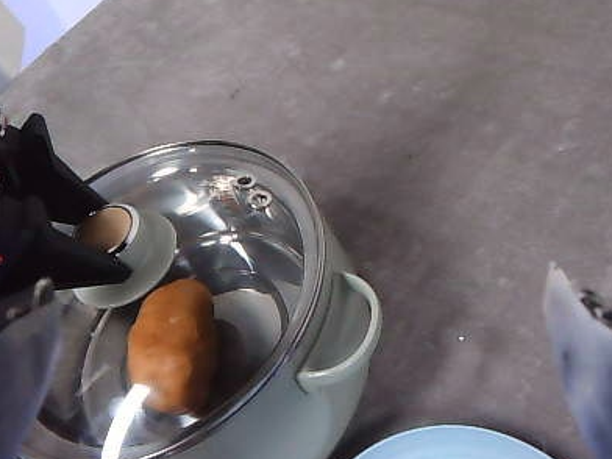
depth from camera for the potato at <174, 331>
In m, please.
0.462
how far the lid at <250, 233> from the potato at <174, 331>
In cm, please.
9.7
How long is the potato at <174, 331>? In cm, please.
8.6
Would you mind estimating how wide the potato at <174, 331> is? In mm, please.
57
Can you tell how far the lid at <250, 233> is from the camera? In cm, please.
52.6
